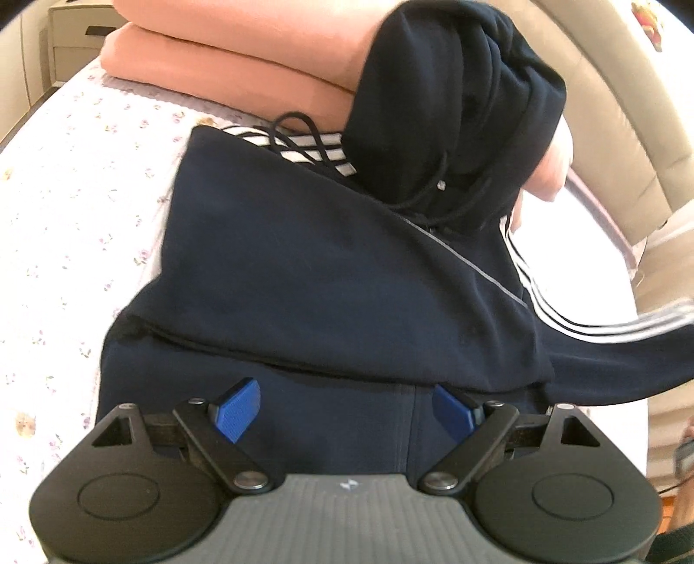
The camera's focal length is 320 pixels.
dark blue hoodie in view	Yes
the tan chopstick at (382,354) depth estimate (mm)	Not visible
